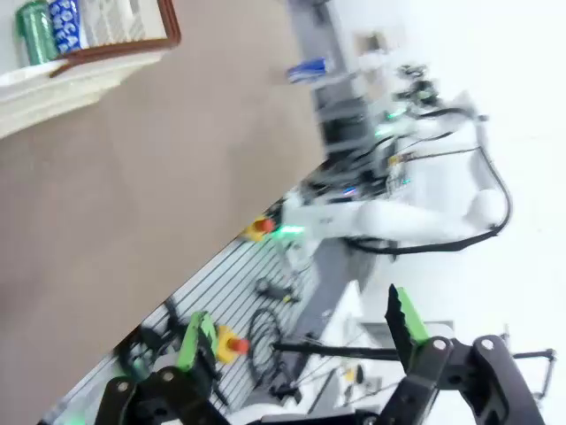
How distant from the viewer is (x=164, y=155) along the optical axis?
0.533 m

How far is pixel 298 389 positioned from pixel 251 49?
3.335 feet

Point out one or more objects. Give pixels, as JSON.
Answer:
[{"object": "green can", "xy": [35, 30]}]

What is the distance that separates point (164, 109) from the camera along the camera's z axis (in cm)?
53.2

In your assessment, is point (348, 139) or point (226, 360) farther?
point (348, 139)

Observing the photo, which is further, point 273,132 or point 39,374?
point 273,132

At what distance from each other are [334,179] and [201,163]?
2.328 m

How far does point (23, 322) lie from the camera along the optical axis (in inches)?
11.55

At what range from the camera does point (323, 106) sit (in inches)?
121.36

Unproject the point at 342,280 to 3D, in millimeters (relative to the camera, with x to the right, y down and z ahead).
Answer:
(669, 729, 3646)

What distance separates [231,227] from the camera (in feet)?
2.253

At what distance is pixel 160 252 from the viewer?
0.517 meters

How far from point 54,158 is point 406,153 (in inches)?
125.49

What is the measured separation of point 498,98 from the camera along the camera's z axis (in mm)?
3007

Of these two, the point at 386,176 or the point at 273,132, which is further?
the point at 386,176

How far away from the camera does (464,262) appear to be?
351.1 cm

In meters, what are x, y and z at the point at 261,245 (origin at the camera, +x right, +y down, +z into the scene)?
(-0.075, 0.089, 1.008)

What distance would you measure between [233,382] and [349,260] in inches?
125.35
